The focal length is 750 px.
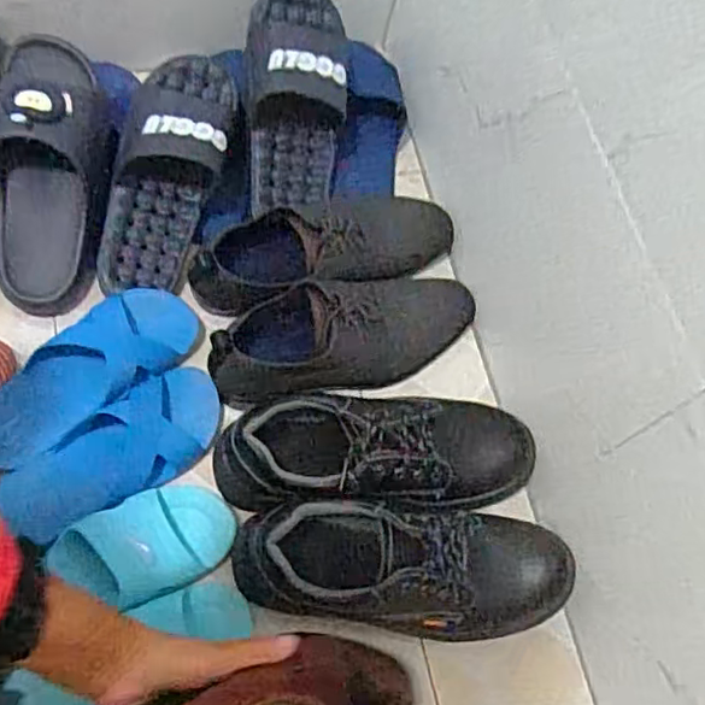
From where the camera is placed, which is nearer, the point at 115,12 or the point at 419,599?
the point at 419,599

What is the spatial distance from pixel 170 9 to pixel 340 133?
0.937 feet

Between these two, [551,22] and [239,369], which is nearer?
[239,369]

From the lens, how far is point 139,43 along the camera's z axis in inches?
36.84

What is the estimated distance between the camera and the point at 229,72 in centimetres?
78.4

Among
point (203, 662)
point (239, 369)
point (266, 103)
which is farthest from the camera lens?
point (266, 103)

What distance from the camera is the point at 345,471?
0.627 meters

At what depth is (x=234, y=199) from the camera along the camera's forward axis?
0.791 metres

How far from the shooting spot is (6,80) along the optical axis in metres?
0.704

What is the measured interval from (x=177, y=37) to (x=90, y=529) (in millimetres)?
629

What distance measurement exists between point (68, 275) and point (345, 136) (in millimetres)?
329

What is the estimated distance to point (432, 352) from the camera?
802mm

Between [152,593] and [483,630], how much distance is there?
28.7 centimetres

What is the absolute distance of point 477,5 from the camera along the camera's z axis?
939mm

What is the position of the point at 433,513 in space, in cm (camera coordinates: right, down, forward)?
(6.2, 13.1, 61.7)

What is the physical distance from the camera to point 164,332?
74.7 cm

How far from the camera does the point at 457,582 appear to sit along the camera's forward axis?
613 millimetres

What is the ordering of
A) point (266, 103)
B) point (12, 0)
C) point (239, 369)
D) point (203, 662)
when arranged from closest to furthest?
point (203, 662), point (239, 369), point (266, 103), point (12, 0)

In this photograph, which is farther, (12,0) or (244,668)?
(12,0)

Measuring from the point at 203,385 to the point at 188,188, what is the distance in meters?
0.211

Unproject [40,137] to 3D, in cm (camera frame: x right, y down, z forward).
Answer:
(-30.5, -20.9, 70.6)

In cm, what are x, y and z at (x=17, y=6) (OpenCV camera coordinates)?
(-40.3, -41.5, 87.3)

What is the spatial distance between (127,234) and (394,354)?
0.305 metres
